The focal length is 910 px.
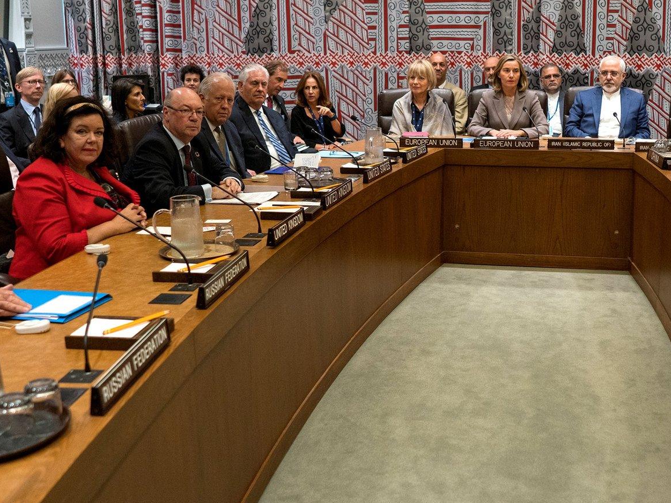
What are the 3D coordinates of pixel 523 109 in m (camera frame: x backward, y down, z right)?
(-5.52, -0.86, 1.15)

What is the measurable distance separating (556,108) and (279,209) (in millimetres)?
3507

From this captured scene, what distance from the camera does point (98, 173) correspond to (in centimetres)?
305

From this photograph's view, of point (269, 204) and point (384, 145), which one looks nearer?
point (269, 204)

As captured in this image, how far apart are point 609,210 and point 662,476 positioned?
2.42m

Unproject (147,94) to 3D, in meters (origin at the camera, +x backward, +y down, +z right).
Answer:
(-7.27, -1.23, -1.46)

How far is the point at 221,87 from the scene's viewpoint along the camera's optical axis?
3.88m

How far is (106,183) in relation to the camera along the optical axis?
3.05 m

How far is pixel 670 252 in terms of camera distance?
381 cm

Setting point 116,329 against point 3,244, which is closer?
point 116,329

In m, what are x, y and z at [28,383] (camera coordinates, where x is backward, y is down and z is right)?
(-1.52, 0.21, -0.50)

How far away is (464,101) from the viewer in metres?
6.18

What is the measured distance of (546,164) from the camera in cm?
478

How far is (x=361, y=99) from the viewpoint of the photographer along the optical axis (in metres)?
7.42

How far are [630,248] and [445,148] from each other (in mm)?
1125

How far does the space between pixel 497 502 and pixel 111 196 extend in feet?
5.12

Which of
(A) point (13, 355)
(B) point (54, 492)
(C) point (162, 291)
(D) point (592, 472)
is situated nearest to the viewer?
(B) point (54, 492)

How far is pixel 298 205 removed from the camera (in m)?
3.06

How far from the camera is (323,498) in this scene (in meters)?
2.52

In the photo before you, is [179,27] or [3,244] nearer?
[3,244]

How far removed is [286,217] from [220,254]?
513mm

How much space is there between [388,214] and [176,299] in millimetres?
2094

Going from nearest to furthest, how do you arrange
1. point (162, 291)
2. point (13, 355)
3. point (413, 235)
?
point (13, 355) < point (162, 291) < point (413, 235)
